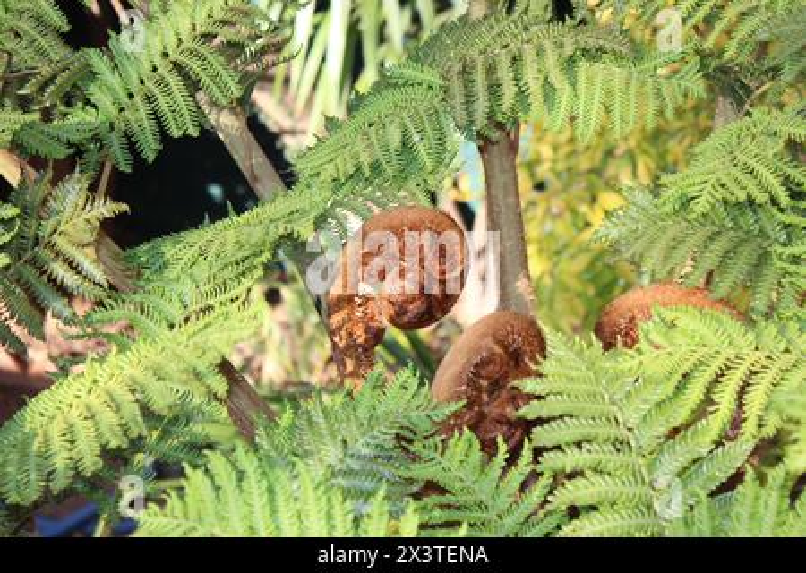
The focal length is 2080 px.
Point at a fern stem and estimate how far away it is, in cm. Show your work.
Pixel: (507, 221)
Endpoints: (498, 133), (518, 312)
Apparent span = √((518 − 498)² + (312 − 133)²) = 180 px
True span ≈ 14.0 cm
Distance = focal length × true span / apparent span = 2080 × 14.0 / 180 = 161.8 cm
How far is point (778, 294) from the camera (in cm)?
147.1
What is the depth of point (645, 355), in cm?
132.8
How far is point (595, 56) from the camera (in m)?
1.525
